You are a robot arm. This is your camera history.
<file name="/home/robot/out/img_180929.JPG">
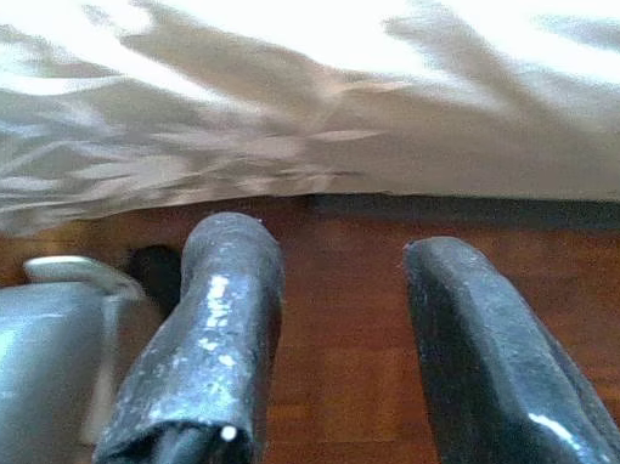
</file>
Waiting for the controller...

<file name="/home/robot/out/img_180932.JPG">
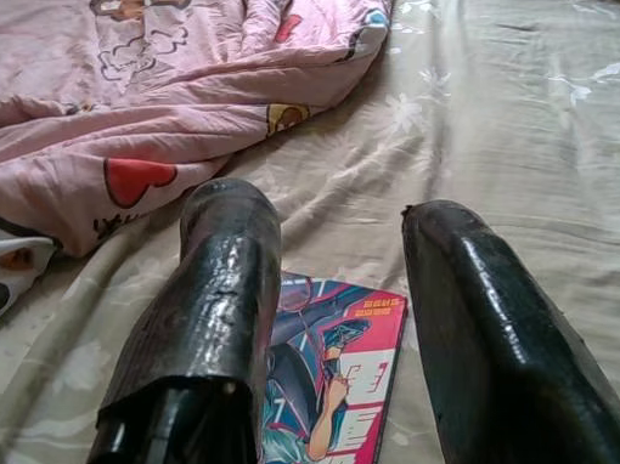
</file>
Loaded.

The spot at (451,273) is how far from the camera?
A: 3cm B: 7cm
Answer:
B
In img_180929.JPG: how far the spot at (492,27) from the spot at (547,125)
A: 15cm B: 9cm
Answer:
B
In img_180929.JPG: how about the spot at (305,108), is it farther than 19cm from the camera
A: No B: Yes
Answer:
B
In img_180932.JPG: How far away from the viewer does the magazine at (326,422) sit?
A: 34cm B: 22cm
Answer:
A
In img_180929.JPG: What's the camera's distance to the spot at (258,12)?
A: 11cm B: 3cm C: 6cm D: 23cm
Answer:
D
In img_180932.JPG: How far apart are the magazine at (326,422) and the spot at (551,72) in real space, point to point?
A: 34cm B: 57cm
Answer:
B
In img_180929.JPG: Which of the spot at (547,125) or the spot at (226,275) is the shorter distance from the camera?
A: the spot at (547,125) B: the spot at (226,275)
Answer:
B
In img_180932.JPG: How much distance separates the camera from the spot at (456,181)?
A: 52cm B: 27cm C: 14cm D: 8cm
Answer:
A
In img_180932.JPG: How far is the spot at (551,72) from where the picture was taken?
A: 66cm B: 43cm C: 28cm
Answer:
A
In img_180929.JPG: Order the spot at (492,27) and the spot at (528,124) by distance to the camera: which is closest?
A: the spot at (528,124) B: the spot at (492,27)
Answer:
B
